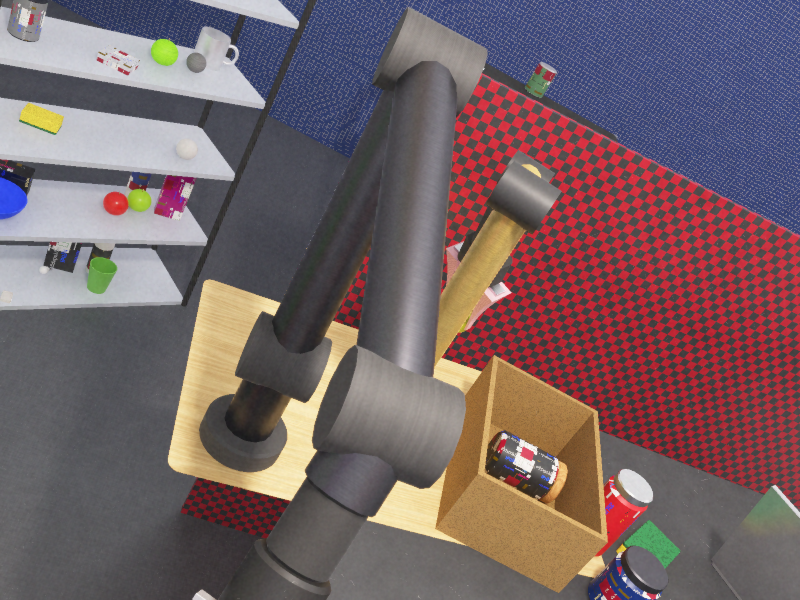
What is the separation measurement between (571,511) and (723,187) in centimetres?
352.6

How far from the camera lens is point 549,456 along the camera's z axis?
1225 millimetres

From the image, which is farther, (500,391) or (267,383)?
(500,391)

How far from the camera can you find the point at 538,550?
1.082 m

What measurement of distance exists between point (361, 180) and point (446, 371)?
2.083 feet

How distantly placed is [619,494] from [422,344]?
653 mm

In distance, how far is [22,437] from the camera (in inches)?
79.93

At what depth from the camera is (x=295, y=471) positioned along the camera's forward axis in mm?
1058

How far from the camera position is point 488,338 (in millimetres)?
1780

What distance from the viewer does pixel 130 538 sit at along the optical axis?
1.950m

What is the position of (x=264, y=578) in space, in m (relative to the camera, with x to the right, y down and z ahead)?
(-0.100, 0.206, 0.582)

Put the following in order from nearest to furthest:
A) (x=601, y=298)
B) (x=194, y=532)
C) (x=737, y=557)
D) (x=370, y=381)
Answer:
(x=370, y=381) → (x=737, y=557) → (x=601, y=298) → (x=194, y=532)

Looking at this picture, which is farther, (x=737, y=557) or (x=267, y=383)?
(x=737, y=557)

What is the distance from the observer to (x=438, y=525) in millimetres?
1092

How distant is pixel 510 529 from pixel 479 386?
271 mm

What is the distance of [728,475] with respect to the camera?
6.688ft

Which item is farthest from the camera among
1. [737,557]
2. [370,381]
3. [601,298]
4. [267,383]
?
[601,298]

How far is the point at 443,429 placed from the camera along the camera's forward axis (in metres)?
0.591

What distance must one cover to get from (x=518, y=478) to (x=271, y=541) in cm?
66.9

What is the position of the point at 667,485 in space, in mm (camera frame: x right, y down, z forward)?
(500, 347, 1472)

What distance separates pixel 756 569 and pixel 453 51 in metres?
0.965

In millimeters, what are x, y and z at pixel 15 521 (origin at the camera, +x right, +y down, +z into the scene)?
(-901, 519, 1844)

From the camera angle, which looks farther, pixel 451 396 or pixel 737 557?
pixel 737 557
